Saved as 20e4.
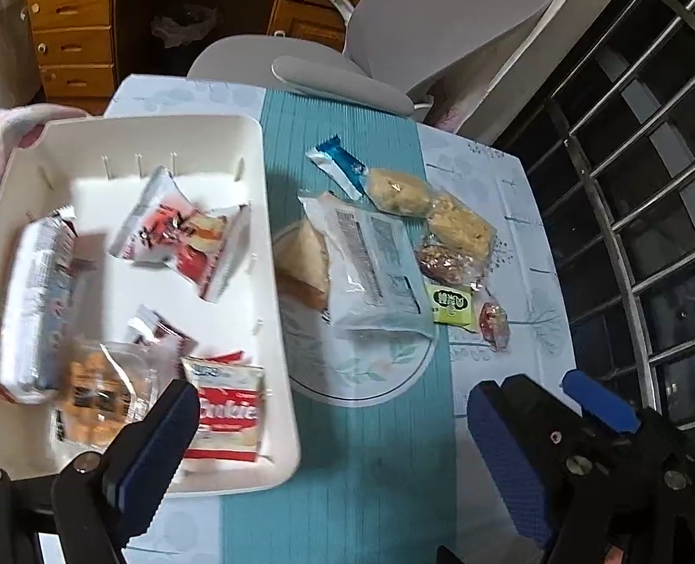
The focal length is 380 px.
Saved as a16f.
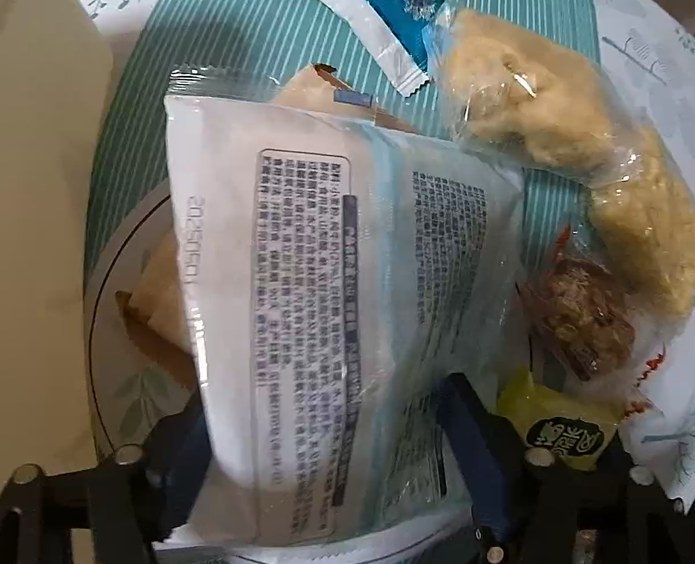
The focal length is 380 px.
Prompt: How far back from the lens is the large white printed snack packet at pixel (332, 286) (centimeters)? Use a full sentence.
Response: Seen from the camera, the large white printed snack packet at pixel (332, 286) lies at a depth of 8.3 cm.

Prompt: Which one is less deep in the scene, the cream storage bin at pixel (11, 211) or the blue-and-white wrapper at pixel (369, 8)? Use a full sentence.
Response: Depth-wise, of the cream storage bin at pixel (11, 211) and the blue-and-white wrapper at pixel (369, 8), the nearer is the cream storage bin.

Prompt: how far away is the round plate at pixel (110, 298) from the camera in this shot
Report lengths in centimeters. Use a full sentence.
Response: The depth of the round plate at pixel (110, 298) is 14.1 cm.

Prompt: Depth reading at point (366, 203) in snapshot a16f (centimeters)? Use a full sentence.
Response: The camera is separated from point (366, 203) in snapshot a16f by 8.6 cm.

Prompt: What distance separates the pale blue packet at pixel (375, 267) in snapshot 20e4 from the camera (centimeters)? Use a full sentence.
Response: The range from the camera to the pale blue packet at pixel (375, 267) in snapshot 20e4 is 36.2 cm.

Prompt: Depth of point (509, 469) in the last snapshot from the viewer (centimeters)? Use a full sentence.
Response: Point (509, 469) in the last snapshot has a depth from the camera of 7.1 cm.

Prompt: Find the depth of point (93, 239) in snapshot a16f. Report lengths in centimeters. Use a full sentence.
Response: The estimated depth of point (93, 239) in snapshot a16f from the camera is 13.9 cm.

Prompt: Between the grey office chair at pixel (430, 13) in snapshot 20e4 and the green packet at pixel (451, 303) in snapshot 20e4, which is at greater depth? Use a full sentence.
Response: From the camera's viewpoint, the farther of the grey office chair at pixel (430, 13) in snapshot 20e4 and the green packet at pixel (451, 303) in snapshot 20e4 is the grey office chair.

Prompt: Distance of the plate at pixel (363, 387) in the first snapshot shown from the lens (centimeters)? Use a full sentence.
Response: Seen from the camera, the plate at pixel (363, 387) in the first snapshot shown lies at a depth of 36.9 cm.

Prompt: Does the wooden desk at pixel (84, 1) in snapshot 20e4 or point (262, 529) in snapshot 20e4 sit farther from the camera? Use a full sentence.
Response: Looking at the wooden desk at pixel (84, 1) in snapshot 20e4 and point (262, 529) in snapshot 20e4, the one further back is the wooden desk at pixel (84, 1) in snapshot 20e4.

